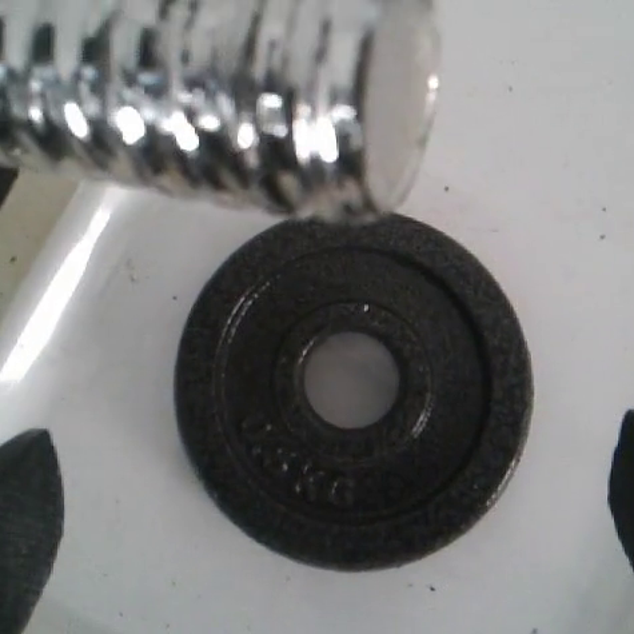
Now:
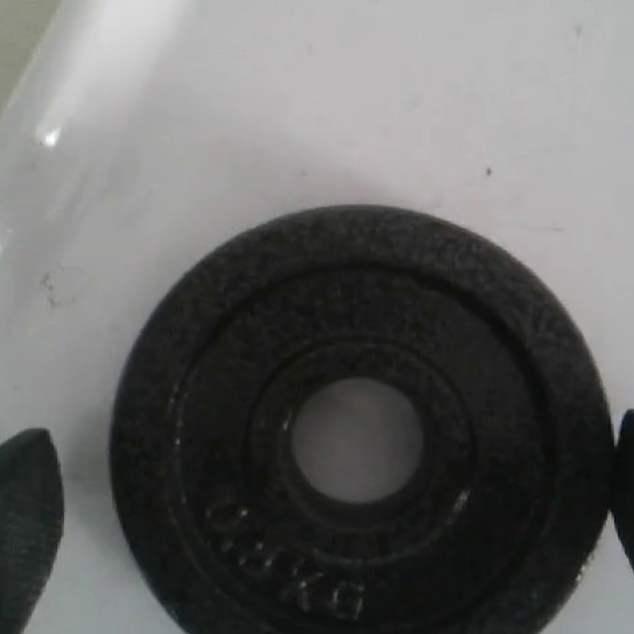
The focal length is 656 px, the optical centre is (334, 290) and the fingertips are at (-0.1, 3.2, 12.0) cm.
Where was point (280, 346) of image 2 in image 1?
[296, 306]
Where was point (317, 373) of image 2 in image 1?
[322, 323]
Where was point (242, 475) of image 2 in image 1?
[268, 398]
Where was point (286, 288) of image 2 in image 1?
[301, 264]
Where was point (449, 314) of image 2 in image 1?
[416, 284]
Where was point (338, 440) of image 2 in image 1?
[336, 381]
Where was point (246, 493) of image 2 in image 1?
[271, 411]
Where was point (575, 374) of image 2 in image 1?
[503, 325]
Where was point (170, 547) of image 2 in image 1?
[217, 447]
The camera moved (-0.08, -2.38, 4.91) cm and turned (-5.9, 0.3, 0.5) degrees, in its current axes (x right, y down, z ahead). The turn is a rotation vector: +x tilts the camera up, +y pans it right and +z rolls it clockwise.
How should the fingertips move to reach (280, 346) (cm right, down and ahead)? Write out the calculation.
Match in image 1: (296, 306)
Lens distortion: small
Corrected for the turn = (296, 306) rotated by (5.9, -0.3, -0.5) degrees = (292, 239)
Parallax in y = 239 - 346 = -107 px
Pixels from centre = 239 - 290 = -51 px
Depth = (focal length * move down - pixels from centre * move ahead) / parallax = (656 * (-2.38) - (-51) * 4.91) / (-107) = (-1561.28 - (-250.41)) / (-107) = -1310.87 / (-107) = 12.3 cm
Right of the camera = (x - centre x) * depth / focal length = (280 - 334) * 12.3 / 656 = -1.0 cm
Down from the camera = (y - centre y) * depth / focal length = (346 - 290) * 12.3 / 656 = 1.1 cm
From the fingertips = (right, down, depth) - fingertips = (-1.0, 1.1, 12.3) - (-0.1, 3.2, 12.0) = (-0.9, -2.1, 0.3) cm
Between the fingers? no
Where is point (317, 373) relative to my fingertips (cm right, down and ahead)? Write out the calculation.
Match in image 1: (322, 323)
Lens distortion: small
Corrected for the turn = (322, 323) rotated by (5.9, -0.3, -0.5) degrees = (319, 256)
Parallax in y = 256 - 373 = -117 px
Pixels from centre = 256 - 290 = -34 px
Depth = (focal length * move down - pixels from centre * move ahead) / parallax = (656 * (-2.38) - (-34) * 4.91) / (-117) = (-1561.28 - (-166.94)) / (-117) = -1394.34 / (-117) = 11.9 cm
Right of the camera = (x - centre x) * depth / focal length = (317 - 334) * 11.9 / 656 = -0.3 cm
Down from the camera = (y - centre y) * depth / focal length = (373 - 290) * 11.9 / 656 = 1.5 cm
From the fingertips = (right, down, depth) - fingertips = (-0.3, 1.5, 11.9) - (-0.1, 3.2, 12.0) = (-0.2, -1.7, -0.1) cm
Between the fingers? maybe
